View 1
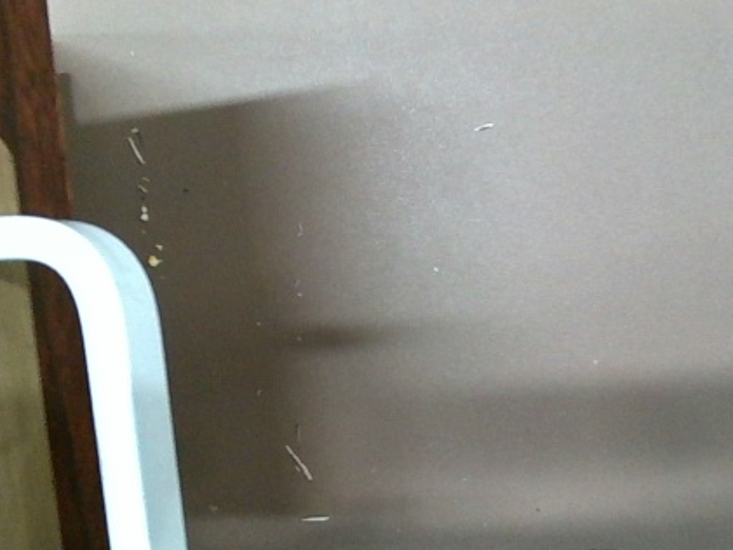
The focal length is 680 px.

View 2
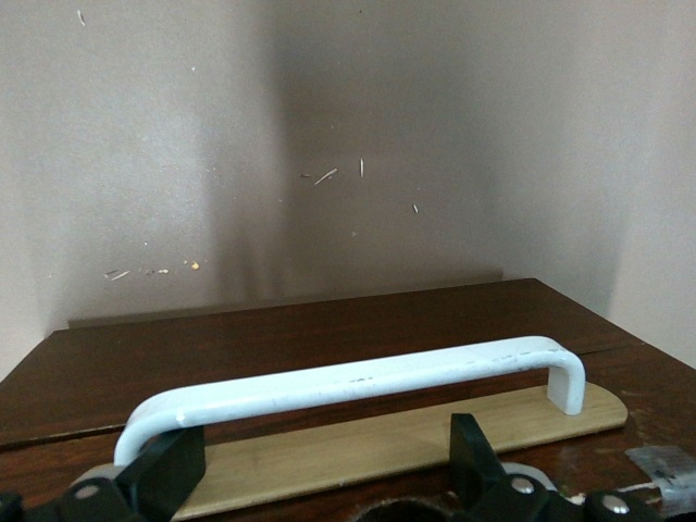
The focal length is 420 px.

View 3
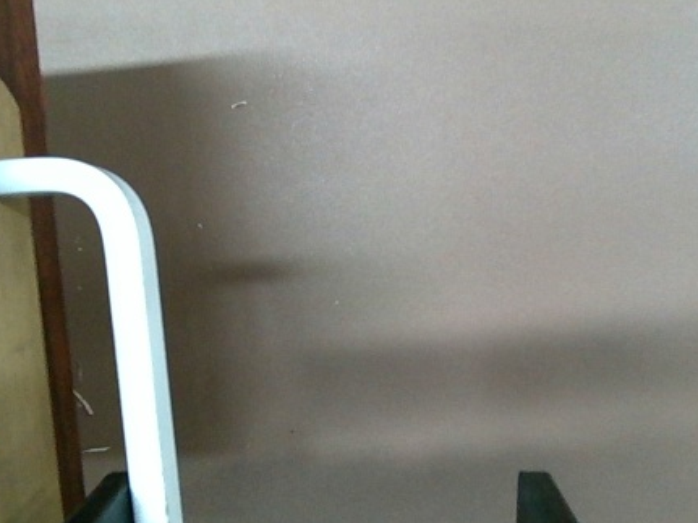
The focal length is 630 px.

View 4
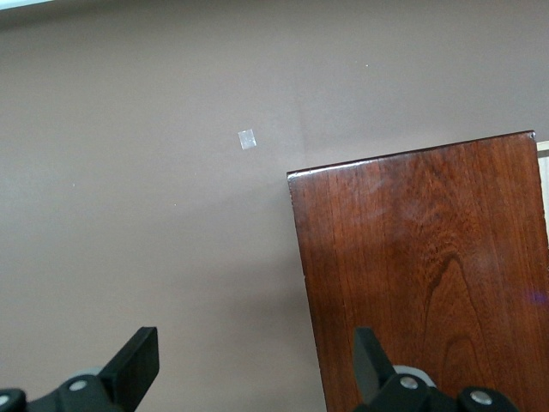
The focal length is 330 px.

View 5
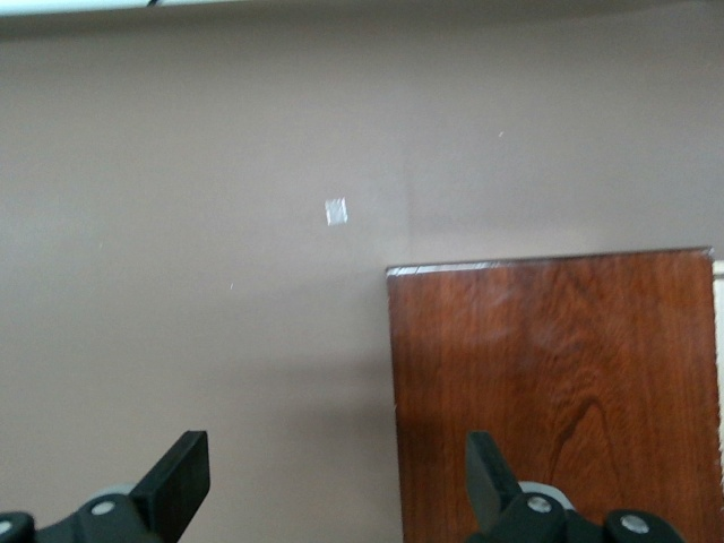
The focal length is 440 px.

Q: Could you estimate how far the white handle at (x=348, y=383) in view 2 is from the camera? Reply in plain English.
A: The depth at the white handle at (x=348, y=383) in view 2 is 0.137 m.
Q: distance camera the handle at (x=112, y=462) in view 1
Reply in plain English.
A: The distance between the lens and the handle at (x=112, y=462) in view 1 is 0.117 m.
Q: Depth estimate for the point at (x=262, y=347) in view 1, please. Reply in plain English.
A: The point at (x=262, y=347) in view 1 is at a depth of 0.274 m.
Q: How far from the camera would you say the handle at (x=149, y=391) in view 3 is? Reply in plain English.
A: The distance from the camera to the handle at (x=149, y=391) in view 3 is 0.140 m.
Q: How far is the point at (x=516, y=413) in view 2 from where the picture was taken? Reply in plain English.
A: From the lens, the point at (x=516, y=413) in view 2 is about 0.168 m away.
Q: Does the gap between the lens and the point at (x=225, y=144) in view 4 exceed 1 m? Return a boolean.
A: False
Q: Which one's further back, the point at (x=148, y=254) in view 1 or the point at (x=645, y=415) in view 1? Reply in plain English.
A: Seen from the camera, of the point at (x=148, y=254) in view 1 and the point at (x=645, y=415) in view 1 the further one is the point at (x=148, y=254) in view 1.
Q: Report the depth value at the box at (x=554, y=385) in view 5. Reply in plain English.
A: Seen from the camera, the box at (x=554, y=385) in view 5 lies at a depth of 0.345 m.
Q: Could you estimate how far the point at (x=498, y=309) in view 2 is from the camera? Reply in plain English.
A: The z-distance from the camera to the point at (x=498, y=309) in view 2 is 0.268 m.
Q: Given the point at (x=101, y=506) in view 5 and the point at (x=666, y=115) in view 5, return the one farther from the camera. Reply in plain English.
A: Of the point at (x=101, y=506) in view 5 and the point at (x=666, y=115) in view 5, the more distant from the viewpoint is the point at (x=666, y=115) in view 5.
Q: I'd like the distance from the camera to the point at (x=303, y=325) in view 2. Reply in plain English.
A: Measured from the camera, the point at (x=303, y=325) in view 2 is 0.253 m away.
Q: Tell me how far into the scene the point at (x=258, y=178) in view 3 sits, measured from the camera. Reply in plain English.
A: Along the camera's viewing axis, the point at (x=258, y=178) in view 3 is 0.278 m out.
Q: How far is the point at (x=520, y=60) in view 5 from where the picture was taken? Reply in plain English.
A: The point at (x=520, y=60) in view 5 is at a depth of 0.542 m.
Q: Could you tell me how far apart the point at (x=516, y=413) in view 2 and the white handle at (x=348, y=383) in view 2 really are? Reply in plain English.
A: The real-world distance between the point at (x=516, y=413) in view 2 and the white handle at (x=348, y=383) in view 2 is approximately 0.077 m.
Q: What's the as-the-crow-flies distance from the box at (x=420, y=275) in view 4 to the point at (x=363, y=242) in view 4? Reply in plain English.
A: The box at (x=420, y=275) in view 4 and the point at (x=363, y=242) in view 4 sit about 0.070 m from each other.
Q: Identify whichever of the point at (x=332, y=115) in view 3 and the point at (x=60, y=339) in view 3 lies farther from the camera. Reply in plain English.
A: In terms of distance to the camera, between the point at (x=332, y=115) in view 3 and the point at (x=60, y=339) in view 3 the larger belongs to the point at (x=332, y=115) in view 3.
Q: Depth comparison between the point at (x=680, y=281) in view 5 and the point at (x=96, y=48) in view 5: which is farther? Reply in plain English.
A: From the camera's viewpoint, the farther of the point at (x=680, y=281) in view 5 and the point at (x=96, y=48) in view 5 is the point at (x=96, y=48) in view 5.
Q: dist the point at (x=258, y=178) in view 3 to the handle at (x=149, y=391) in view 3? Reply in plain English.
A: Taking depth into account, the point at (x=258, y=178) in view 3 and the handle at (x=149, y=391) in view 3 are 0.152 m apart.
